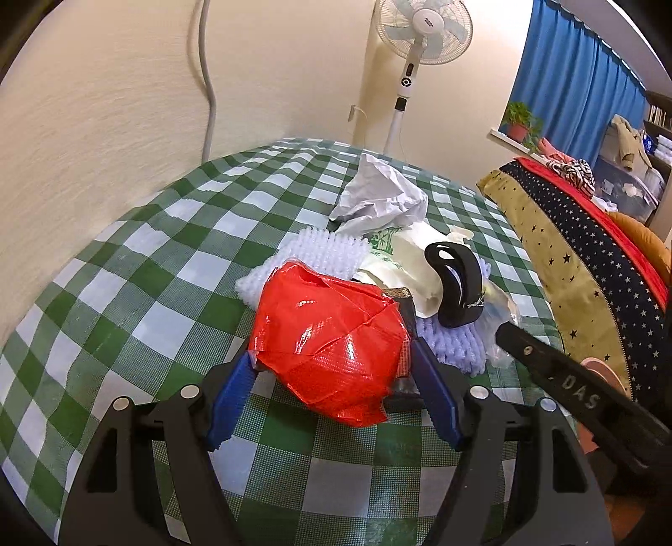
Along the camera's viewing axis, the surface at (304, 442) is 0.111 m out.
The distance from the camera to the surface at (330, 274) comes out to 0.172 m.
From the look of it, the surface at (174, 376) is 0.114 m from the camera.
The surface at (280, 321) appears at a camera distance of 0.104 m.
The estimated depth of the surface at (397, 458) from the camera is 0.111 m.
As for the surface at (163, 167) and the surface at (296, 377), the farther away is the surface at (163, 167).
